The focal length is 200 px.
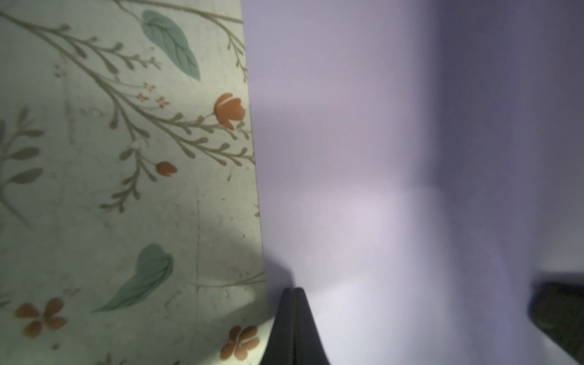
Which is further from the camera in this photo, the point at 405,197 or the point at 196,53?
the point at 405,197

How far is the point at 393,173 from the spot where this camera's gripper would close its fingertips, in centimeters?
7.3

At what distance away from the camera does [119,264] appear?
0.237ft

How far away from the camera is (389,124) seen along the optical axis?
9.5cm

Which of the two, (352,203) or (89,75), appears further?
(352,203)

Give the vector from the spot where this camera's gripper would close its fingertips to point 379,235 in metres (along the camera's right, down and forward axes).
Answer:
(0.044, -0.026, 0.006)

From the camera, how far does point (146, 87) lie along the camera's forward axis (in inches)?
2.77

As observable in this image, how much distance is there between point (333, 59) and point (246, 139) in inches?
1.91

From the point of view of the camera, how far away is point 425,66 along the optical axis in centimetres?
9.6

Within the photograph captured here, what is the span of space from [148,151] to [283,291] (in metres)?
0.074

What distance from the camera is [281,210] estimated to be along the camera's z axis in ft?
0.298

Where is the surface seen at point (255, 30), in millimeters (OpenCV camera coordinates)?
(-14, -56, 81)

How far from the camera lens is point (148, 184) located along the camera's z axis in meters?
0.073

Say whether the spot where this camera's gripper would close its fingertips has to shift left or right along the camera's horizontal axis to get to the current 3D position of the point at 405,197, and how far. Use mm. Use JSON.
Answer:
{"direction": "right", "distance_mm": 56}

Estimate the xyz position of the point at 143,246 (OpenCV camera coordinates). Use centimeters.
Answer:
(-5.4, 2.2, 7.4)

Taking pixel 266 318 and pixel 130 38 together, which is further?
pixel 266 318

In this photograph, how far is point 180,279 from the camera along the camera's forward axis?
8.0 cm

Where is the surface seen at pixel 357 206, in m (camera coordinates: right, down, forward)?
(0.032, 0.011, 0.098)

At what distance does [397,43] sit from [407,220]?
79 millimetres

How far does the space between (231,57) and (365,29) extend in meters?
0.059

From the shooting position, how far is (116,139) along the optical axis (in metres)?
0.069

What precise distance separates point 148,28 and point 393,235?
12.8 centimetres

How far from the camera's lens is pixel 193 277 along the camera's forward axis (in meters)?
0.081

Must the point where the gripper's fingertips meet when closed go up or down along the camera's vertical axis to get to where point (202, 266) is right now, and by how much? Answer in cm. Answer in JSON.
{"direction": "up", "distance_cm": 1.9}

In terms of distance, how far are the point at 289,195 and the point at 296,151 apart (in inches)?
0.73
